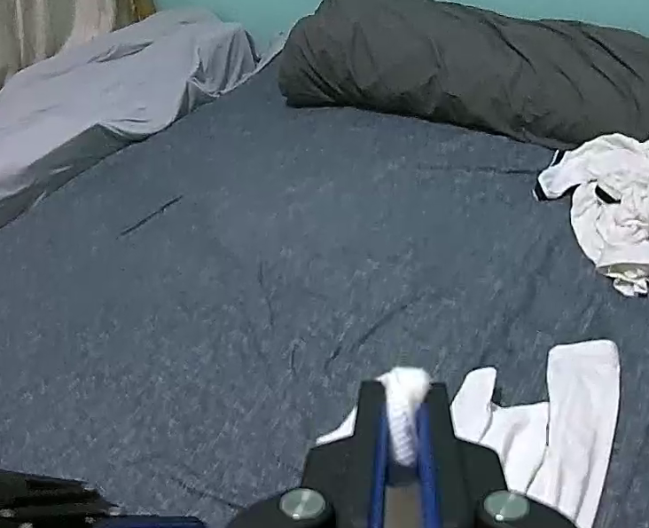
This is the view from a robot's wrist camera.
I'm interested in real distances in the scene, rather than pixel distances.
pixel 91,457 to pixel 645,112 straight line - 1013 mm.
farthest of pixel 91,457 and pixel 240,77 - Pixel 240,77.
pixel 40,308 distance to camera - 805 mm.
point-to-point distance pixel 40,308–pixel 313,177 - 540 mm.
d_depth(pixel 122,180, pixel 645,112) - 284 mm.
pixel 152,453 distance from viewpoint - 581 mm.
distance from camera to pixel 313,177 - 999 mm.
